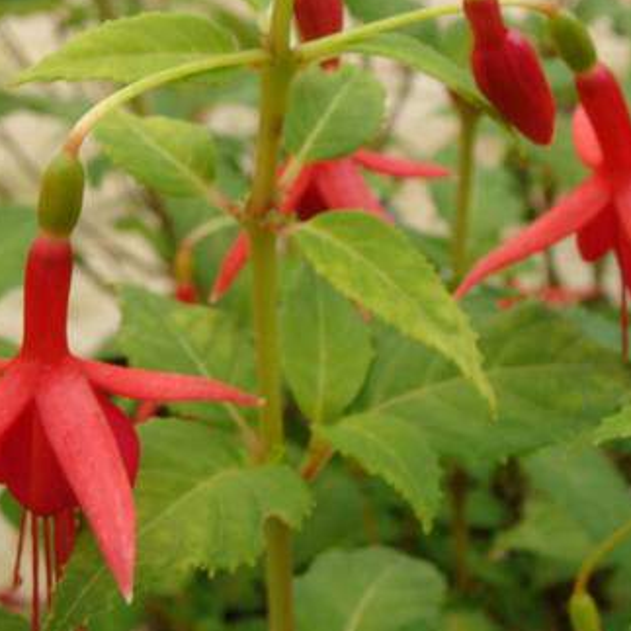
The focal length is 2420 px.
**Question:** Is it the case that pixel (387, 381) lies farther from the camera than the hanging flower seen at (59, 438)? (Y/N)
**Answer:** Y

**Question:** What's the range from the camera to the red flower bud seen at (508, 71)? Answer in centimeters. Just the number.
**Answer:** 32.2

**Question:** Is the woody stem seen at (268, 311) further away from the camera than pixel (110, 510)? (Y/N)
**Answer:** Y

